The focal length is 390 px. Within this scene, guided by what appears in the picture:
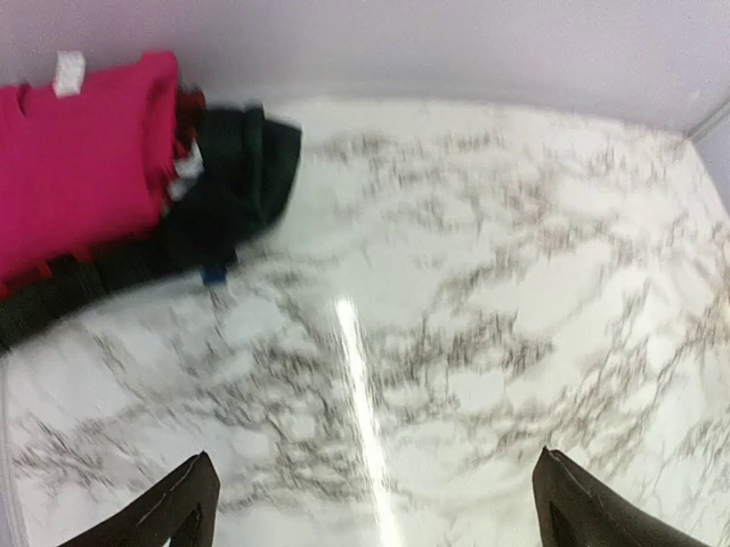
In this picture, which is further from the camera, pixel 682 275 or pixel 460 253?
pixel 682 275

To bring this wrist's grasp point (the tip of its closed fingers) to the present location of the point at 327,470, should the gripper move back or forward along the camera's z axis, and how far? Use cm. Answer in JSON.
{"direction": "forward", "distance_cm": 19.2}

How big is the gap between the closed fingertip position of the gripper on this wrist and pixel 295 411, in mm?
220

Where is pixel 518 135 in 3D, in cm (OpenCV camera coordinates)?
(18.9, -19.0, 45.0)

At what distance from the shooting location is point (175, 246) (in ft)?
0.87

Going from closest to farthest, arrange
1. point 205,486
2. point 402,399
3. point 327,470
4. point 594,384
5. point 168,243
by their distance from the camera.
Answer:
point 205,486 < point 168,243 < point 327,470 < point 402,399 < point 594,384

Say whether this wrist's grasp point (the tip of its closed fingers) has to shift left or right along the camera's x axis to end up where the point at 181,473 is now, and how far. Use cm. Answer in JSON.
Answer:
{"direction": "left", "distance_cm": 4.8}

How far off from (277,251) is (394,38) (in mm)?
270

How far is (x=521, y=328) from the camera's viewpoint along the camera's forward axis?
1.168ft

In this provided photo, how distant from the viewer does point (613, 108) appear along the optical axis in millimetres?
525

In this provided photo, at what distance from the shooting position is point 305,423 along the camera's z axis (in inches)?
11.59

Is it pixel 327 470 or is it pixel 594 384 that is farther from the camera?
pixel 594 384

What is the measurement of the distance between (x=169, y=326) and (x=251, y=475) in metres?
0.14

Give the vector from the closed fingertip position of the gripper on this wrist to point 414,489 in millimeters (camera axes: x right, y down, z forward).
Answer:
(34, 121, 196)

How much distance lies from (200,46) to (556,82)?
47.2 centimetres

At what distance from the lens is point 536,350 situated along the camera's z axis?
0.35 m

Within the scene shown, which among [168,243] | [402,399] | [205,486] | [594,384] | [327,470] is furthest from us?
[594,384]

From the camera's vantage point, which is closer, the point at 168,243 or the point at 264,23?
the point at 168,243

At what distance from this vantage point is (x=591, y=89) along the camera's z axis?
0.48 meters

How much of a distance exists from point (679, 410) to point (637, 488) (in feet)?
0.39

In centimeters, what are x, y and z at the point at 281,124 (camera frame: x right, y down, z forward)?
(-9.3, -16.0, 36.5)

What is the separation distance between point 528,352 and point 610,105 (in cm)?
47.7

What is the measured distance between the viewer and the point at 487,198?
15.85 inches

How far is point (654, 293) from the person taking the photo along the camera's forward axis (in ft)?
1.33

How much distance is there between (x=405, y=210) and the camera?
0.38 metres

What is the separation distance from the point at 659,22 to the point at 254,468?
712 mm

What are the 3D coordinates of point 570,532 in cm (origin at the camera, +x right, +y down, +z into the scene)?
(5.1, 6.4, 7.5)
